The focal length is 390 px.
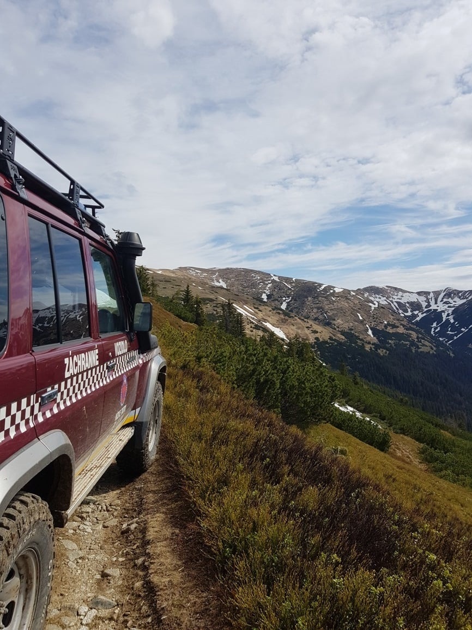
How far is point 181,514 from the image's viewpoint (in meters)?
4.12

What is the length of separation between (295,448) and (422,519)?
220 centimetres

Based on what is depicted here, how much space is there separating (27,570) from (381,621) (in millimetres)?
2263

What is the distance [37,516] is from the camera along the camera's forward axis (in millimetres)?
1973

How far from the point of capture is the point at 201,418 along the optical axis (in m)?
6.73

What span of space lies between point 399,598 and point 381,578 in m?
0.58

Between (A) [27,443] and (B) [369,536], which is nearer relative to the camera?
(A) [27,443]

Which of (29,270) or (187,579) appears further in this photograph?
(187,579)

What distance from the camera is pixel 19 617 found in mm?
1989

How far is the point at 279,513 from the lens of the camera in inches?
159

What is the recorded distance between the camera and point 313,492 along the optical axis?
461 centimetres

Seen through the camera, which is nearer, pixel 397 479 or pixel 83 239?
pixel 83 239

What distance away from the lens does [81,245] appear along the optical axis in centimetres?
305

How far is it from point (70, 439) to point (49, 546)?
0.58 meters

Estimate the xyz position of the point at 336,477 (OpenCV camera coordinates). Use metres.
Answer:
(1.62, 2.62, 6.32)

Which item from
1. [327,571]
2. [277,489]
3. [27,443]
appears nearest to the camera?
[27,443]

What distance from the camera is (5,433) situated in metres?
1.73

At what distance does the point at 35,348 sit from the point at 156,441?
364 centimetres

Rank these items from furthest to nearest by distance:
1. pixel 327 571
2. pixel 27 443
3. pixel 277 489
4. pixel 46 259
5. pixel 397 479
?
pixel 397 479
pixel 277 489
pixel 327 571
pixel 46 259
pixel 27 443

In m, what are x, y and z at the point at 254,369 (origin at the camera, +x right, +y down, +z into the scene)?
(1.13, 3.38, 24.23)

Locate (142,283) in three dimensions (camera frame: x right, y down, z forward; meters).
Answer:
(-9.48, -3.21, 39.66)

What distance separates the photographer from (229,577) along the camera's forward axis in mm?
3094

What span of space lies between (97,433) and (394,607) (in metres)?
2.55
